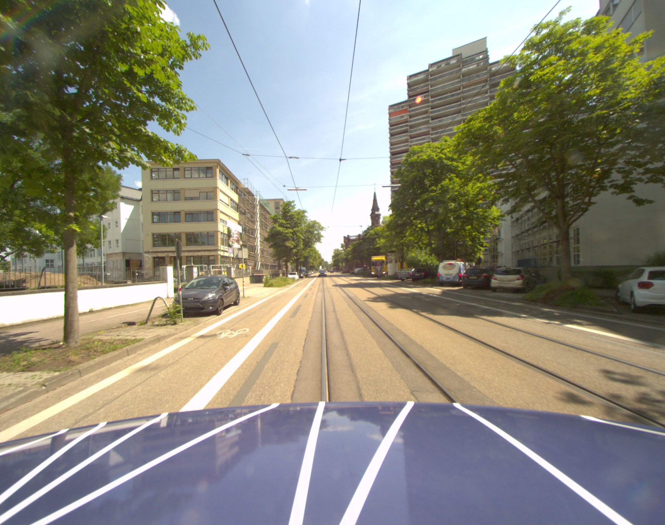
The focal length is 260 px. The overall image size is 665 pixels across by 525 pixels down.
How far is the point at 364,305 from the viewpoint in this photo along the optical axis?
11966 millimetres

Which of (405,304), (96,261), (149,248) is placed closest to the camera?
(405,304)

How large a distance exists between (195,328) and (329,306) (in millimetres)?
5504

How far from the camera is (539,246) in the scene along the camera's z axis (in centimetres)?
2538

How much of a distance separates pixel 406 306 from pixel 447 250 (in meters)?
21.3

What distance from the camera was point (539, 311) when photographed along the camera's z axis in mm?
10118

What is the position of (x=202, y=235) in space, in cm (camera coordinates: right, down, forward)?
(-2306, -464, 4511)

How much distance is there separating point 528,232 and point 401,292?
22.5 m

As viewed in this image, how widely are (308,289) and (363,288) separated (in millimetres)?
4754

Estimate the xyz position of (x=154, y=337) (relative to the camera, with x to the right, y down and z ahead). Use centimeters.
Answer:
(-485, 202, 680)

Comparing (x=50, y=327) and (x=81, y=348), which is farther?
(x=50, y=327)

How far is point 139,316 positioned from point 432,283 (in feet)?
69.0

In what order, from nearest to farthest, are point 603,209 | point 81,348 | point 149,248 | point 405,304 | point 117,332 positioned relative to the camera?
1. point 81,348
2. point 117,332
3. point 405,304
4. point 603,209
5. point 149,248

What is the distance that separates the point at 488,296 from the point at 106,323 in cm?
1738

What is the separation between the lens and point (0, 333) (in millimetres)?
6727

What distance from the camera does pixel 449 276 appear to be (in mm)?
20604

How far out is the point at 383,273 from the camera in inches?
1817

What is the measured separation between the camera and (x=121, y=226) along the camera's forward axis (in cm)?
5105

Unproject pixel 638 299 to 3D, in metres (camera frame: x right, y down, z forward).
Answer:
(9.00, 1.12, 8.11)

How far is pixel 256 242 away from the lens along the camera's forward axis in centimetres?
6837

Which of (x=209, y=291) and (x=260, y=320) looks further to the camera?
(x=209, y=291)

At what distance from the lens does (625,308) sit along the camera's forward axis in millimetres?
10225
